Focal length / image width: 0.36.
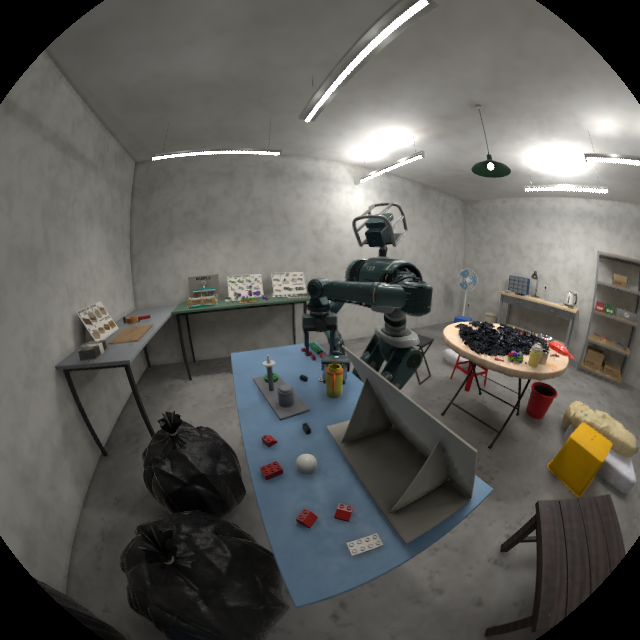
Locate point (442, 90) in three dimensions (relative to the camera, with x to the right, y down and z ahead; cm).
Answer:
(94.9, -177.8, 97.9)

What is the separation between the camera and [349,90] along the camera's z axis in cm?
120.3

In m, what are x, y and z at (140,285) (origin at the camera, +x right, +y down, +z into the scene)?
(-2.217, -0.426, 2.255)

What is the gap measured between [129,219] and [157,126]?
1.21 meters

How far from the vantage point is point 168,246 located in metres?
2.30

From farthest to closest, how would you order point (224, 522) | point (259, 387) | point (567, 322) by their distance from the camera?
point (567, 322), point (259, 387), point (224, 522)

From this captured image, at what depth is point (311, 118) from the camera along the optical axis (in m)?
1.21

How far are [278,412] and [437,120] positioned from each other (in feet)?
8.65

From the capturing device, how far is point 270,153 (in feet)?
5.71

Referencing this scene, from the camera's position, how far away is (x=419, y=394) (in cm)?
205.2

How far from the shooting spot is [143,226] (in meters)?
2.09

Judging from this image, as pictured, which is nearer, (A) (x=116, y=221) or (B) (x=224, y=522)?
(B) (x=224, y=522)

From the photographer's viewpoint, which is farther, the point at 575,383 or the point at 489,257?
the point at 489,257

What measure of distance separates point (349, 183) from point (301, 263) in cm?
141.2

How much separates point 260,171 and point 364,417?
9.868 feet

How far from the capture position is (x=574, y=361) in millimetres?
2146

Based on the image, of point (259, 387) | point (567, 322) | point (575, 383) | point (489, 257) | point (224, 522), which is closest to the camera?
point (224, 522)

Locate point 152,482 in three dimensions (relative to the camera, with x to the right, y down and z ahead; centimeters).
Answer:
(-73.2, 71.1, 65.0)

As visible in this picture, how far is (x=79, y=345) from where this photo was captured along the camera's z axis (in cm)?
106.1

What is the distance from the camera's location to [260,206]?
2617mm

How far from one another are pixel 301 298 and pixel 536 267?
410.4 cm

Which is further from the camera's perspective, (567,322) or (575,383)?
(567,322)

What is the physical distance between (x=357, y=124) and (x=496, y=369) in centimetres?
246.7
